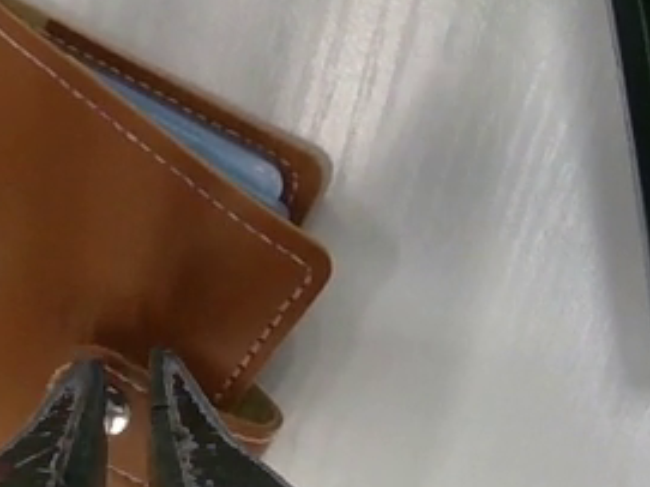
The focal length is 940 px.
Quick one: depth of the spot at pixel (87, 125)?
Options: 9 centimeters | 15 centimeters
15 centimeters
Tell me the distance from the viewpoint to the spot at pixel (495, 476).
Options: 85 centimeters | 29 centimeters | 49 centimeters | 17 centimeters
17 centimeters
What's the 3D distance the spot at pixel (495, 476) to the spot at pixel (497, 358)?
Options: 2 centimeters | 1 centimeter
2 centimeters
What's the z-distance of the spot at pixel (416, 185) from the camera?
Options: 16 centimeters | 42 centimeters | 26 centimeters
16 centimeters
